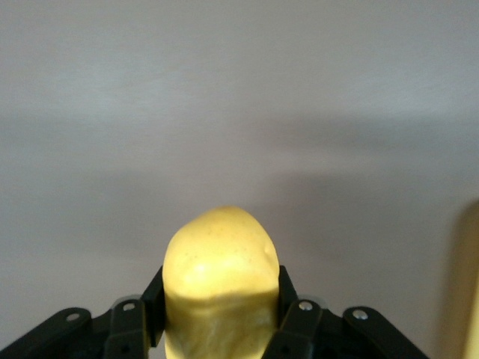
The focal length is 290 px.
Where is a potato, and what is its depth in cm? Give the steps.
Location: (221, 265)
Edges: (164, 282), (278, 282)
Apparent size = 278 − 164 = 114 px
Physical size ≈ 5.0 cm
Depth = focal length × physical size / apparent size = 290 × 5.0 / 114 = 12.7 cm
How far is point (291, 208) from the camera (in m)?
0.294
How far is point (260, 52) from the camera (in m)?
0.262
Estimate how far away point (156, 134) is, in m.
0.283
